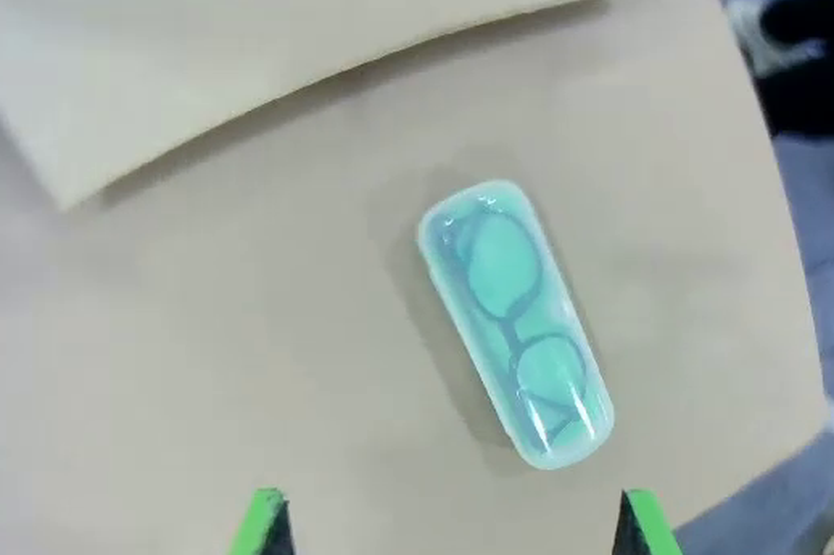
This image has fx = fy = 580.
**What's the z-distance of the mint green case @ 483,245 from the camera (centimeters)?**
~29.0 centimeters

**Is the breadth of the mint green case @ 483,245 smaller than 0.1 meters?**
yes

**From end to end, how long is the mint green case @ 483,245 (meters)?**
~0.158 meters

